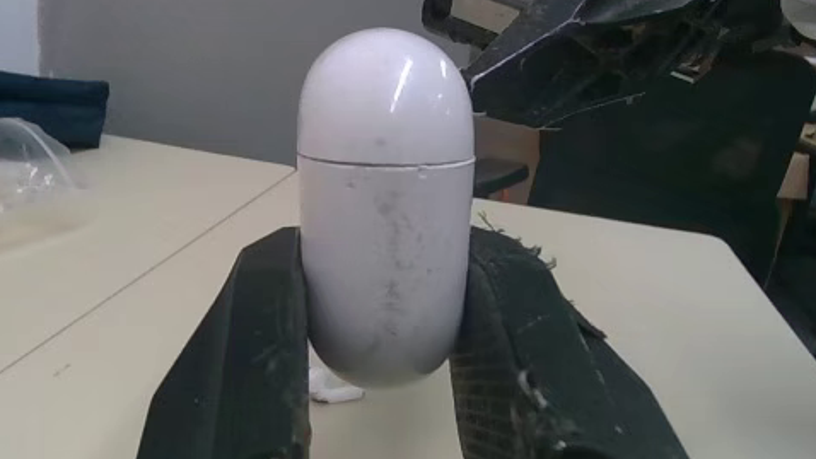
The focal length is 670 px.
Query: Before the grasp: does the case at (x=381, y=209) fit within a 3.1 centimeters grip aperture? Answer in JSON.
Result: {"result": true}
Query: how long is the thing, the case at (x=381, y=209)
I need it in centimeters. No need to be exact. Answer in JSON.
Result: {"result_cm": 4}
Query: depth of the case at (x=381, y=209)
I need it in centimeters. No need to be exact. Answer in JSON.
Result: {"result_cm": 8}
